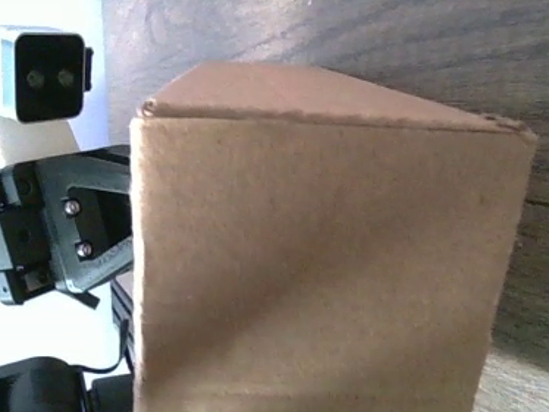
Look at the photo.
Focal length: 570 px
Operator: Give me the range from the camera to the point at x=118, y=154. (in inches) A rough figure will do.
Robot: Around 11 in.
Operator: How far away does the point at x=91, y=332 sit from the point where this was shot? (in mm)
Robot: Around 782 mm.
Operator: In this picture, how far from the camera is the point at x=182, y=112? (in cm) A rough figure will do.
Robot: Around 7 cm.
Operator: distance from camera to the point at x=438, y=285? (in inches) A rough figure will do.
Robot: Around 3 in.
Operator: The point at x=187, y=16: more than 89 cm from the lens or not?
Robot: No.
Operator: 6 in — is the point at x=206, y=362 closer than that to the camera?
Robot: Yes.
